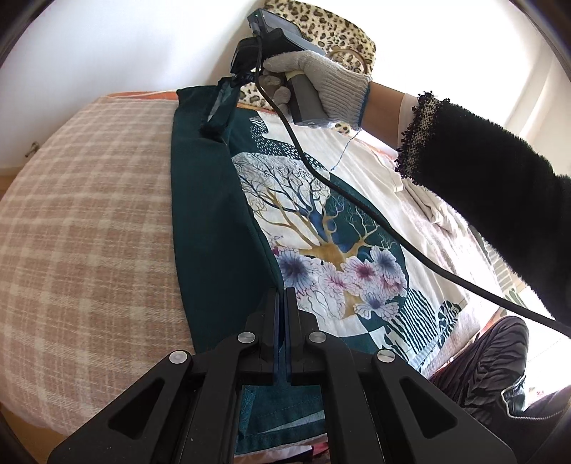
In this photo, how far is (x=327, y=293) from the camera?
0.20 metres

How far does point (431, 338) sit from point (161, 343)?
0.29 metres

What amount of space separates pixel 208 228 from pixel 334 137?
0.45 metres

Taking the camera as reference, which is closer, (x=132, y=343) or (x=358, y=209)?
(x=132, y=343)

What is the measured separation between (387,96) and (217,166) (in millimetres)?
190

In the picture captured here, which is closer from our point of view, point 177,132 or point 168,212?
point 168,212

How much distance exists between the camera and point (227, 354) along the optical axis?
68mm

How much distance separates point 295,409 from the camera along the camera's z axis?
0.12 meters

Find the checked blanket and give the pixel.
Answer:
[89,221]

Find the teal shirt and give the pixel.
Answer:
[210, 221]

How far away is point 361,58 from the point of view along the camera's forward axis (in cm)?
42.6

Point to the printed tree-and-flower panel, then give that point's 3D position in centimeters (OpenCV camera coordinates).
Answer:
(321, 243), at (4.5, 0.4, 23.7)

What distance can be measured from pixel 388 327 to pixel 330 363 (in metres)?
0.17

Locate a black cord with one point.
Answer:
(357, 203)

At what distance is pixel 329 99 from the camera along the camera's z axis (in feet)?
0.56

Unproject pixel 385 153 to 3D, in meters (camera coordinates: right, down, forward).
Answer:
(0.415, -0.338, 0.748)

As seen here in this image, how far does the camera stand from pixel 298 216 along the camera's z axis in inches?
9.84

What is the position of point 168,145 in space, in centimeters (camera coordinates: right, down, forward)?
(-15.4, -13.0, 25.8)

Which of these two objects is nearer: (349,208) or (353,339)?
(353,339)

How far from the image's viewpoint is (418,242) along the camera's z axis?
13.08 inches

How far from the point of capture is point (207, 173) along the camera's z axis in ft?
0.73
